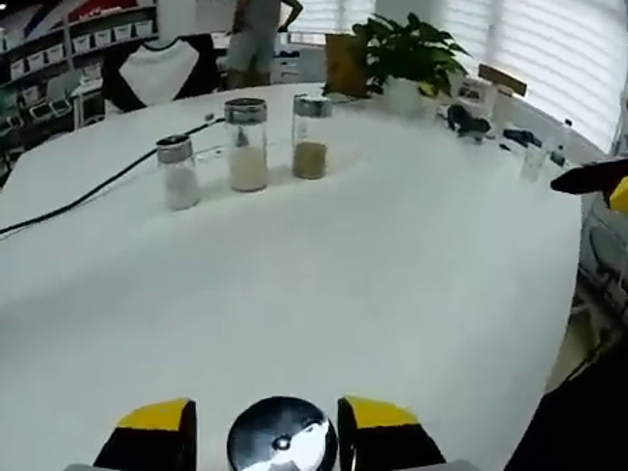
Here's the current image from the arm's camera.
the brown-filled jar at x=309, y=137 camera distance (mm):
405
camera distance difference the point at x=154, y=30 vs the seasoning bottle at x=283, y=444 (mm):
3169
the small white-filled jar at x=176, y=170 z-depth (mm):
325
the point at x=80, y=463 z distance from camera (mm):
108
